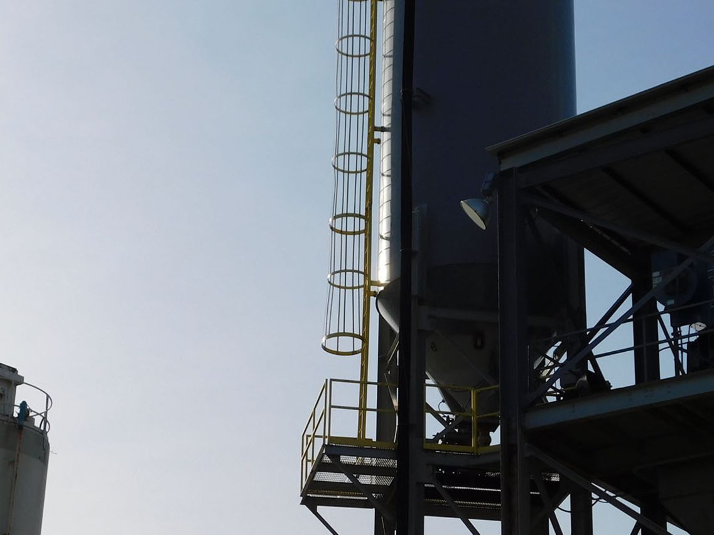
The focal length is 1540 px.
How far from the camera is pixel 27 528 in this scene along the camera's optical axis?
35898 millimetres

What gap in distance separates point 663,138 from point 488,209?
146 inches

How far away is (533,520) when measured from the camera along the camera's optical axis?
25.6m

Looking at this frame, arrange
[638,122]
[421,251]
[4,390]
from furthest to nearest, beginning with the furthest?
[4,390]
[421,251]
[638,122]

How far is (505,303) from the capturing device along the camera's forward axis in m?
24.1

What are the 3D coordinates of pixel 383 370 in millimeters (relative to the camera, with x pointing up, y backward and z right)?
(-1967, -29398, 506)

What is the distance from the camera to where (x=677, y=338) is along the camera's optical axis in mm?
24077

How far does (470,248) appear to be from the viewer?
2752cm

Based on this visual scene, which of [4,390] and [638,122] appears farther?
[4,390]

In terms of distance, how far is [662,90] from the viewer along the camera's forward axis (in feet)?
75.9

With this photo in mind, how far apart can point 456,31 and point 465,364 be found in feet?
20.9

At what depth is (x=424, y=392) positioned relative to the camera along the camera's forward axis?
2681 cm

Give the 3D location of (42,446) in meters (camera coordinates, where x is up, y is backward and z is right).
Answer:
(-4.33, -37.34, -7.61)

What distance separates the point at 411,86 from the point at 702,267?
670 cm

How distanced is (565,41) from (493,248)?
5043 millimetres

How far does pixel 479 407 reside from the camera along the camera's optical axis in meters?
28.3

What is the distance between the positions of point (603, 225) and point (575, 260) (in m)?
4.98

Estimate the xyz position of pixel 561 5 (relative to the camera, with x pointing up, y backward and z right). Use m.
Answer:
(5.13, -30.12, 4.00)

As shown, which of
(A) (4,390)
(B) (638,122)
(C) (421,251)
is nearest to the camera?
(B) (638,122)

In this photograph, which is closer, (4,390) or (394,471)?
(394,471)

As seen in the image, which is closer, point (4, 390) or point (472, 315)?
point (472, 315)

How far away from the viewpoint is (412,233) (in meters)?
27.6

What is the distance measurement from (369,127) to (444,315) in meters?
4.97
